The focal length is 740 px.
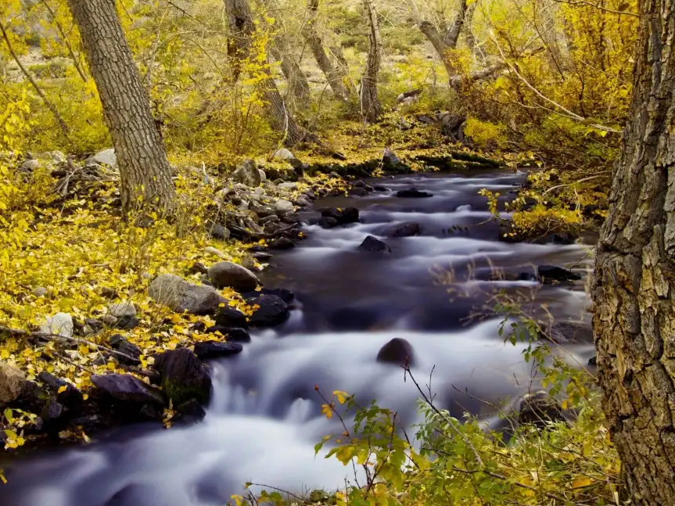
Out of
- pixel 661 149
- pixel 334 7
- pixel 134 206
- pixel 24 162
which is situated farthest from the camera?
pixel 334 7

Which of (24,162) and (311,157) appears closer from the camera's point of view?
(24,162)

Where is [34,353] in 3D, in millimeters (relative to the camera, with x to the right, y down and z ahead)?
(-2166, 715, 5086)

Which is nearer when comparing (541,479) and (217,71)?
(541,479)

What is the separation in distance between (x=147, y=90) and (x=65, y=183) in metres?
2.05

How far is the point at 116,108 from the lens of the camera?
733 cm

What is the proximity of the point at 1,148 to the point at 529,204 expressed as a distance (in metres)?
5.72

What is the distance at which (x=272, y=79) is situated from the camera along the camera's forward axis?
12134 mm

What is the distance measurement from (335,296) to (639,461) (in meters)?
5.30

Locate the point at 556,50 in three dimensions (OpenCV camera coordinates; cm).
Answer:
(254, -240, 885)

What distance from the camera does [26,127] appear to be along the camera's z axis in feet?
19.7

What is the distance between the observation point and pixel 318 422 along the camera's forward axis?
5493 mm

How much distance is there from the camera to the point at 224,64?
467 inches

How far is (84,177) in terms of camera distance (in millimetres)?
9555

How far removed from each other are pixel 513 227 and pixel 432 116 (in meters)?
6.64

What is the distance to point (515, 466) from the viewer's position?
3049 mm

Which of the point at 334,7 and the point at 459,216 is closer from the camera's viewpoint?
the point at 459,216

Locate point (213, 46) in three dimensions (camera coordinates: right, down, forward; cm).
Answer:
(-229, -377, 1305)

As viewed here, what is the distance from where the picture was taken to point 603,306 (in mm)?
2063

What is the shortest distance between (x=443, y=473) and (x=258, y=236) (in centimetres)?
623

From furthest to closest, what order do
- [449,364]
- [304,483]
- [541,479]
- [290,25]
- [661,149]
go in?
[290,25]
[449,364]
[304,483]
[541,479]
[661,149]

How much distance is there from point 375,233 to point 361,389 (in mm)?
3561

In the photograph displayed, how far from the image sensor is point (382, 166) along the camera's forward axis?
12570 millimetres
